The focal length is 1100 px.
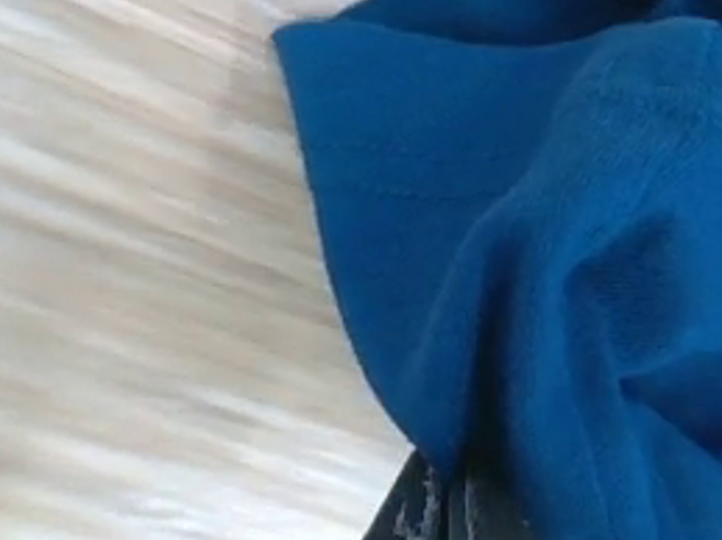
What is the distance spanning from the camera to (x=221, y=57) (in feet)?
0.586

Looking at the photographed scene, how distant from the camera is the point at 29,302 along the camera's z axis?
7.23 inches

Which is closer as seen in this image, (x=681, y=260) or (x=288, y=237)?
(x=681, y=260)

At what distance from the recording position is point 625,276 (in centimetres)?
15.9

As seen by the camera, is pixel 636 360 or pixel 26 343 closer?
pixel 636 360

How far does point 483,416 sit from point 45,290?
0.251 feet

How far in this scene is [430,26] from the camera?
180mm

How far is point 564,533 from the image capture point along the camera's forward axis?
0.487 ft

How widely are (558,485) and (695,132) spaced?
5.4 centimetres

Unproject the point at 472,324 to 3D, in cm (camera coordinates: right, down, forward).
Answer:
(1.6, 0.8, 15.3)

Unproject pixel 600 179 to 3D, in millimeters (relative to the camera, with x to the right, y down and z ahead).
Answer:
(34, -13, 153)

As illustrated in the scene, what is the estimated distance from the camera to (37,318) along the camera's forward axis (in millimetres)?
184

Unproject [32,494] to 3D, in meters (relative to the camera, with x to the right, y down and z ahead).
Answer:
(-0.056, 0.038, 0.190)

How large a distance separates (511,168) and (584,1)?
0.106 feet

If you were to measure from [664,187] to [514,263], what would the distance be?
0.080 feet

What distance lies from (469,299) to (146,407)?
0.214ft

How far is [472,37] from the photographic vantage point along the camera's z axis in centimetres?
18.1

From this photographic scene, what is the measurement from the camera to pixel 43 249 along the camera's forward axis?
18.2 cm

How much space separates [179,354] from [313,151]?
0.136 ft

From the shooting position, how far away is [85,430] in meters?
0.189
